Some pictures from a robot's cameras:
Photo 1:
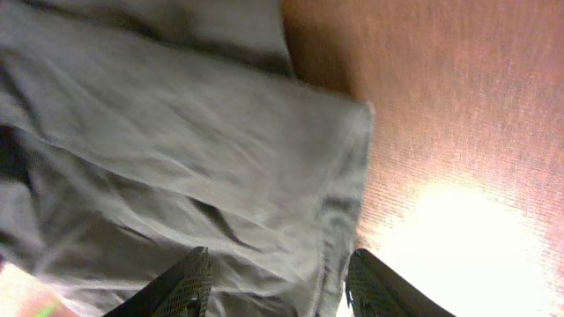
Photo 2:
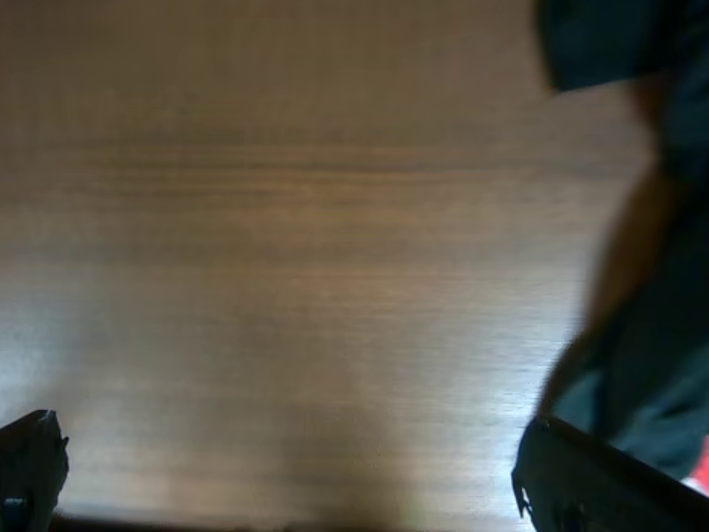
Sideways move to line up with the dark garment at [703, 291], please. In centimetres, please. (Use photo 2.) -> right: 25.7cm
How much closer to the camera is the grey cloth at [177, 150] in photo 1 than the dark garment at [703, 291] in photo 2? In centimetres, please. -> 12.0cm
